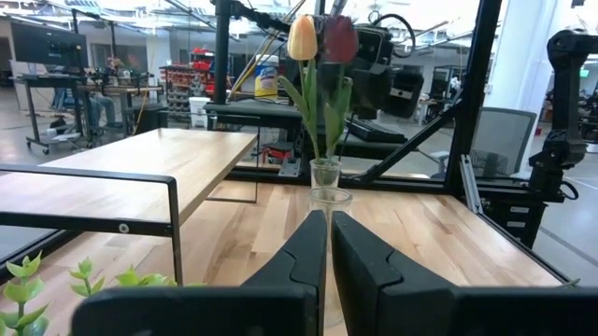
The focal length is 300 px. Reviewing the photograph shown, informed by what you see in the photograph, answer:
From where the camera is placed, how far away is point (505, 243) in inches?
22.61

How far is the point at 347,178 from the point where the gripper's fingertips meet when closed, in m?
0.72

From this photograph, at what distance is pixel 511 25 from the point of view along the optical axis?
9.917 feet

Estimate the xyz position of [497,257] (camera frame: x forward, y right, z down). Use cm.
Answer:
(52.3, 34.2, 15.0)

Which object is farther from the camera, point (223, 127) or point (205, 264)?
point (223, 127)

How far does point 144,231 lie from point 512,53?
3.86 meters

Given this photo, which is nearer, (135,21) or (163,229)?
(163,229)

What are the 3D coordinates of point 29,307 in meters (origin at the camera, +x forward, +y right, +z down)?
(0.332, -0.301, 0.151)

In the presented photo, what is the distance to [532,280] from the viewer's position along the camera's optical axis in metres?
0.46

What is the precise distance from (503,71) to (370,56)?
136.17 inches

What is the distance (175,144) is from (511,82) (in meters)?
3.68

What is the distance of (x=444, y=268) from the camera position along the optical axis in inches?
18.86

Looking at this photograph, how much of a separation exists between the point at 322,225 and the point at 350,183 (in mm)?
740

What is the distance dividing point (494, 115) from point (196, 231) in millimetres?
2379

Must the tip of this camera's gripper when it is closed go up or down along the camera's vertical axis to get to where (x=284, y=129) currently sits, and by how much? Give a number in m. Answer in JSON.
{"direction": "up", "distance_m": 0.165}

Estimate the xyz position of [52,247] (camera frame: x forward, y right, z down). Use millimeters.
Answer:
(436, -362, 112)

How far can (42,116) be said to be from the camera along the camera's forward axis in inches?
138.57

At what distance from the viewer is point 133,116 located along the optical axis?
351.5cm

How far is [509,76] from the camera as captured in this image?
10.262 feet

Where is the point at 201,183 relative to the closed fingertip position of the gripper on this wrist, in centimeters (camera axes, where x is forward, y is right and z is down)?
(22.4, -12.1, -0.5)

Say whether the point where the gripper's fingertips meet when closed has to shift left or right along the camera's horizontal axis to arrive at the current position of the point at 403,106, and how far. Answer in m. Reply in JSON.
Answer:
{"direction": "right", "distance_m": 0.133}

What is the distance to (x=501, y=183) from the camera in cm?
89.8

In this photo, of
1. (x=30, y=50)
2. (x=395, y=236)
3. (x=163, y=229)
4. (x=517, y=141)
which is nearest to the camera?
(x=163, y=229)

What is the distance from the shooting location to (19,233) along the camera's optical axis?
1.407ft

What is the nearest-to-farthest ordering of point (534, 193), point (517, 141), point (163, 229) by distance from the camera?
point (163, 229)
point (534, 193)
point (517, 141)

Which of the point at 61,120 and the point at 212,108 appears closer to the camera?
the point at 212,108
